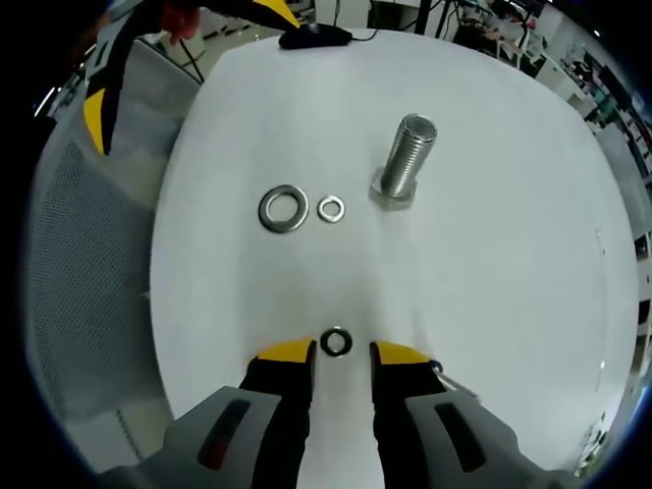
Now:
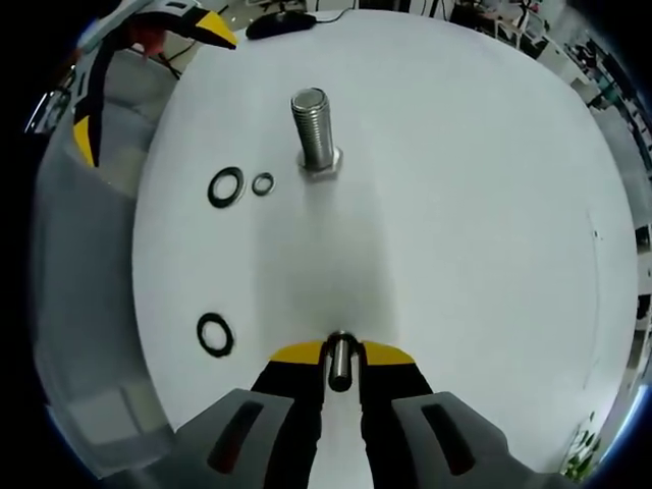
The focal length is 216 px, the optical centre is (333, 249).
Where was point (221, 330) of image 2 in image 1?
hidden
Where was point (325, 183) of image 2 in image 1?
[398, 212]
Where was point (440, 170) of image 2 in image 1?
[490, 203]
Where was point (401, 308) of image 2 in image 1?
[468, 333]
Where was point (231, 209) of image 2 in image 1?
[290, 235]
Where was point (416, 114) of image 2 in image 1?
[464, 146]
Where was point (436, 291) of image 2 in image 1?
[494, 315]
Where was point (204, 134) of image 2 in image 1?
[243, 145]
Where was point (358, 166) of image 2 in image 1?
[425, 197]
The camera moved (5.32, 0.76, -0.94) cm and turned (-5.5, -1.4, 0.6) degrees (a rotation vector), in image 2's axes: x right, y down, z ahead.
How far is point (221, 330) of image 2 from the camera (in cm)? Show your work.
In image 1: hidden, so can't triangulate
Estimated depth ≈ 13.6 cm
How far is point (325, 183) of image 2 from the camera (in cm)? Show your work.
In image 1: (398, 212)
Lens distortion: small
Corrected for the turn = (398, 212) rotated by (5.5, 1.4, -0.6) degrees = (405, 189)
Disparity in x = 405 - 325 = 80 px
Pixels from centre = 405 - 333 = 72 px
Depth = (focal length * move right - pixels from centre * move ahead) / disparity = (216 * 5.32 - 72 * (-0.94)) / 80 = (1149.12 - (-67.68)) / 80 = 1216.8 / 80 = 15.2 cm
